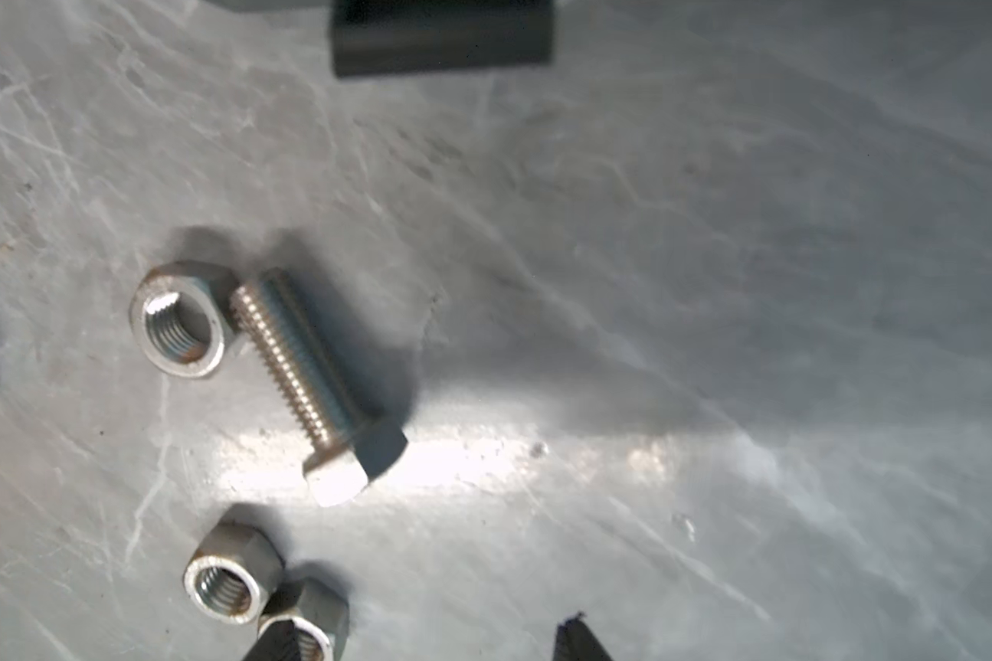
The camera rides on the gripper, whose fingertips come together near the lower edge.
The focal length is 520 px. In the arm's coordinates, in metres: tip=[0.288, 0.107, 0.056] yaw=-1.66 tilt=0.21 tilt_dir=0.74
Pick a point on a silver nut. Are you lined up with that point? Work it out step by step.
Silver nut: pixel (183, 317)
Going straight down, the gripper lands at: (458, 502)
Gap right in the image ≈ -0.068 m
Gap up in the image ≈ 0.046 m
Image right, in the arm's axes = (cos(yaw), sin(yaw)) = (cos(-1.66), sin(-1.66)) = (-0.089, -0.996)
Image up, in the arm's axes = (-sin(yaw), cos(yaw)) = (0.996, -0.089)
Move = gap right × image right + gap up × image up = -0.068 × (-0.089, -0.996) + 0.046 × (0.996, -0.089) = (0.052, 0.064) m
New position = tip + move = (0.288, 0.107) + (0.052, 0.064) = (0.340, 0.171) m
Length of the move = √(0.052² + 0.064²) = 0.082 m
Lined up (within 0.02 m)? 0.082 ≥ 0.02, so no
